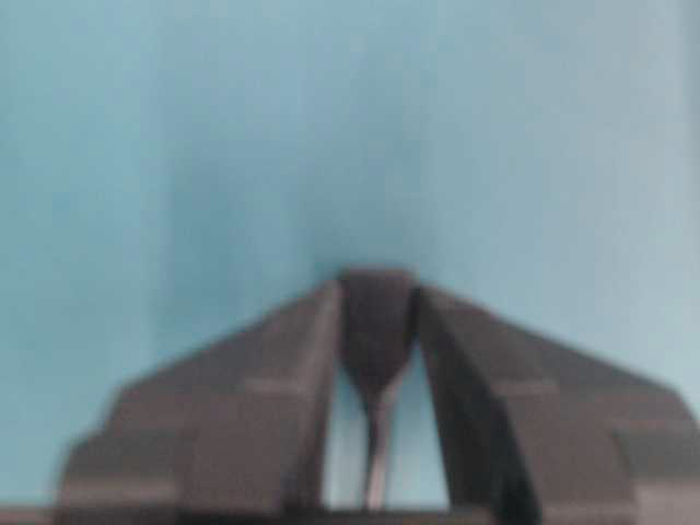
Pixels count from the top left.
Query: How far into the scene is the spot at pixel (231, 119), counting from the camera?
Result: 16.8 cm
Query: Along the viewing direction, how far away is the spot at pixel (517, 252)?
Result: 16.2 cm
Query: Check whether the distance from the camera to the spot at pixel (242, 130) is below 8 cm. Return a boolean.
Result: false
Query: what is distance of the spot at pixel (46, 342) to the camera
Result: 17.6 cm
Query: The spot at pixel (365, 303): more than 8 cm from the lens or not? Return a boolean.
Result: true
